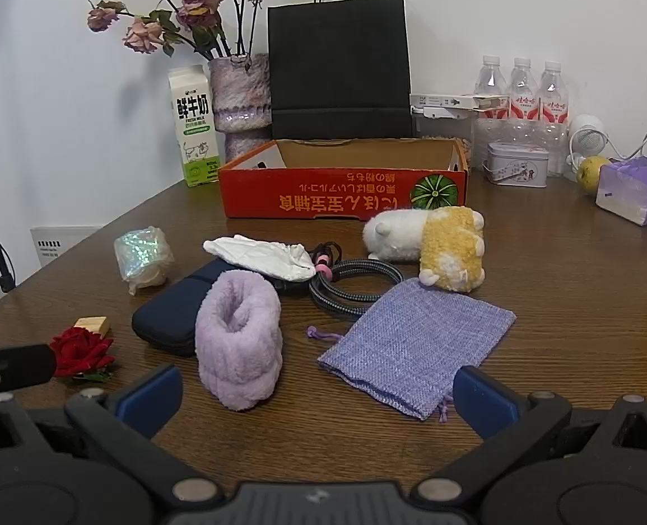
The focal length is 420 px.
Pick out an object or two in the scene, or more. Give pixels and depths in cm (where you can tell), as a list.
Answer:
- plush toy (430, 246): 34.9 cm
- lilac woven pouch (415, 348): 27.7 cm
- fluffy lilac band (240, 340)
- coiled cable (350, 289)
- small wooden block (92, 326)
- white cloth (263, 254): 36.9 cm

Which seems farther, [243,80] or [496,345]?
[243,80]

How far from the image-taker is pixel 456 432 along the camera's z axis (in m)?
0.218

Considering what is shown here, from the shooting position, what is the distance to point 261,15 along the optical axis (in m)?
0.744

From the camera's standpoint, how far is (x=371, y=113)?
2.227 feet

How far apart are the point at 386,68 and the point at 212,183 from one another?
1.259ft

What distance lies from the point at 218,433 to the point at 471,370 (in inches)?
6.59

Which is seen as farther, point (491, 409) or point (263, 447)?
point (263, 447)

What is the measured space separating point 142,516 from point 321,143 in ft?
2.330

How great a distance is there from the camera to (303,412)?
24.4 cm

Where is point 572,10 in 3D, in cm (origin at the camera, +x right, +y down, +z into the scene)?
(47.8, -48.7, 58.5)

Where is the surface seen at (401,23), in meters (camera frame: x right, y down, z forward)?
(0.127, -0.389, 0.589)

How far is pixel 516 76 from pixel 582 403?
0.660 meters

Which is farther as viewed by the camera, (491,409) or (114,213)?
(114,213)

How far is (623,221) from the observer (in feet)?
1.600

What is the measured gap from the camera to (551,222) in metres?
0.497

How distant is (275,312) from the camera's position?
0.258m

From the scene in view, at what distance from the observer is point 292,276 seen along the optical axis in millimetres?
347
